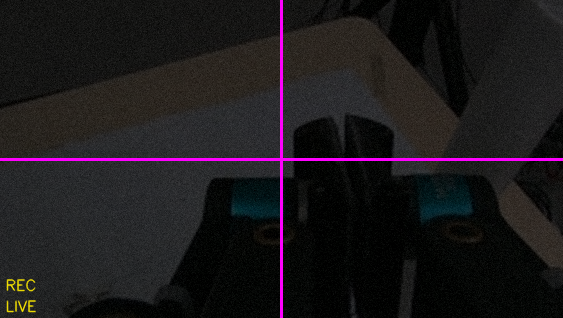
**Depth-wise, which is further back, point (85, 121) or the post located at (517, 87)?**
point (85, 121)

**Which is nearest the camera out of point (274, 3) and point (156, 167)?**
point (156, 167)

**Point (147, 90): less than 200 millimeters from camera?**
no

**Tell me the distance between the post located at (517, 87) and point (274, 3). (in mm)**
1612 millimeters

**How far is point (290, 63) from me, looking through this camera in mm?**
496 millimeters

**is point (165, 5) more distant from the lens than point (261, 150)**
yes

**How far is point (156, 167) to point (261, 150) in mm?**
85 millimeters

